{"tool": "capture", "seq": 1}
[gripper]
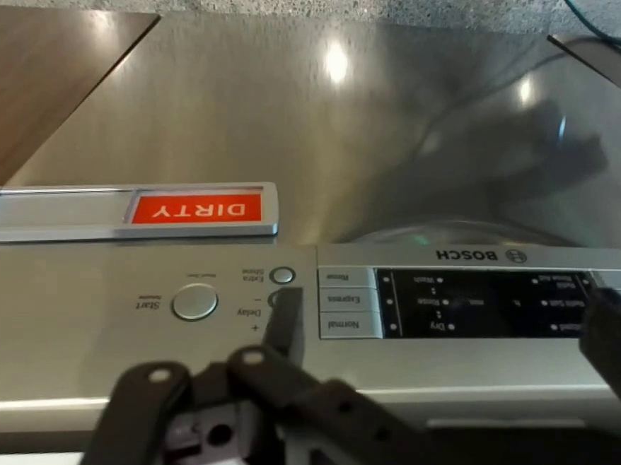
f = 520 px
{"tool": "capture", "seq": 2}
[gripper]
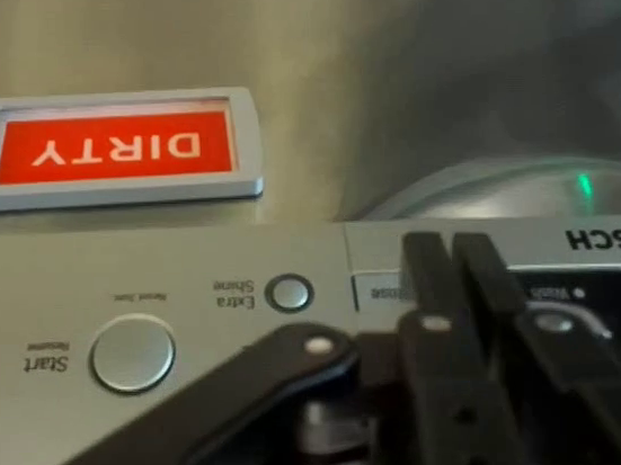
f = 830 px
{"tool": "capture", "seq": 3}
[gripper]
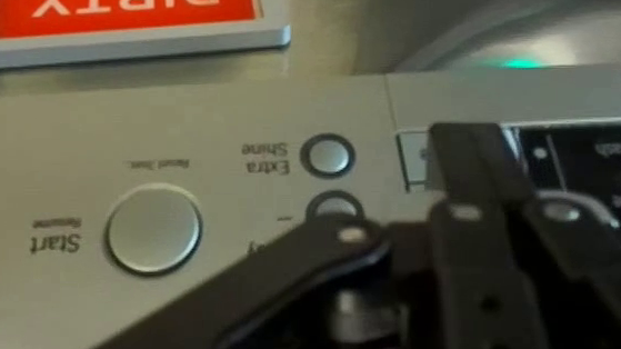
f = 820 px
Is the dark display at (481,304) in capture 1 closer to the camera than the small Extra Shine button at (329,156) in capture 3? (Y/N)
N
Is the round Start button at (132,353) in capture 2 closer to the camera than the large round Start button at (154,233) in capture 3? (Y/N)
N
